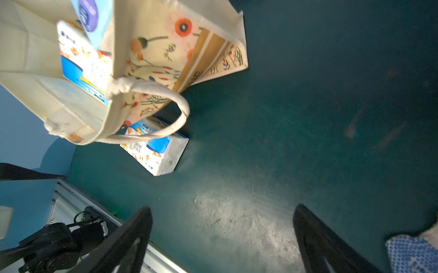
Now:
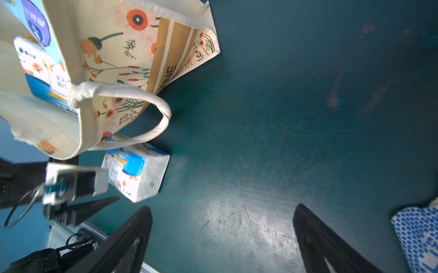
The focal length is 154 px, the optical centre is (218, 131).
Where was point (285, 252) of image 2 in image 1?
[288, 256]
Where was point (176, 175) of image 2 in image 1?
[192, 173]
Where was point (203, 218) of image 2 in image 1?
[215, 216]
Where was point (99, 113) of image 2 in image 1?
moved
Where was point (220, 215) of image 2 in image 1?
[232, 215]
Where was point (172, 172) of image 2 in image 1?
[188, 169]
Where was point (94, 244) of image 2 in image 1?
[102, 224]
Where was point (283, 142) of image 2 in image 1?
[299, 160]
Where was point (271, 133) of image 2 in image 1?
[289, 150]
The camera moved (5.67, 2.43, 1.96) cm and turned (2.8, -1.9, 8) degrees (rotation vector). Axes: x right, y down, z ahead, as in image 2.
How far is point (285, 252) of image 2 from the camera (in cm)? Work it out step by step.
Same point in image 1: (288, 256)
Lens distortion: small, but non-square pixels can throw off triangulation
Depth: about 23.1 cm
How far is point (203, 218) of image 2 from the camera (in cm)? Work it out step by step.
Same point in image 1: (215, 216)
Lens distortion: small, but non-square pixels can throw off triangulation
Depth: about 29.6 cm
